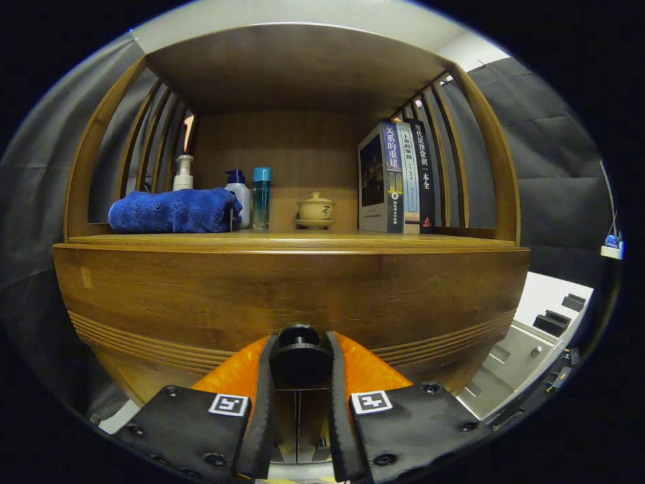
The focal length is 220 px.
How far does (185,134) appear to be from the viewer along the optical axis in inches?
15.95

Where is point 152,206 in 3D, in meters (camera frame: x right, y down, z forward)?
(-0.205, -0.052, 0.200)

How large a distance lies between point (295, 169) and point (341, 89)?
267 mm

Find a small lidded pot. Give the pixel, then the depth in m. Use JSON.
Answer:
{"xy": [316, 210], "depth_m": 0.443}

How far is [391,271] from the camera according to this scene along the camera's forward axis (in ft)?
0.511

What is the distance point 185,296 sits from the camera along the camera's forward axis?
131mm

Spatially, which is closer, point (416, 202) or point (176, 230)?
point (176, 230)

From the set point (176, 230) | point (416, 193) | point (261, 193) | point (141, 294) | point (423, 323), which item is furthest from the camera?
point (261, 193)

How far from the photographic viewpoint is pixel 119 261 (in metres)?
0.120

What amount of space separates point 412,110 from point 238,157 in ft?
1.485

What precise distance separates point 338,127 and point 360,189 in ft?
0.710

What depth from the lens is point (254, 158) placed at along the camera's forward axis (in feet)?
1.601

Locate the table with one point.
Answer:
(296, 240)

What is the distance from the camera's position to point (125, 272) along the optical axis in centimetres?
12.1

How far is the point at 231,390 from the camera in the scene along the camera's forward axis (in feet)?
0.229

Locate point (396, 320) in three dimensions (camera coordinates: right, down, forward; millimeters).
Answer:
(63, 74, 163)

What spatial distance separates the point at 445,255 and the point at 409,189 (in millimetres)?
229

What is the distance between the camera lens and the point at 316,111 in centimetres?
49.4

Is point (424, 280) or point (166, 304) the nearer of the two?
point (166, 304)

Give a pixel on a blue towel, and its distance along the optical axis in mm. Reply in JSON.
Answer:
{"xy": [173, 210], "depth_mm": 211}
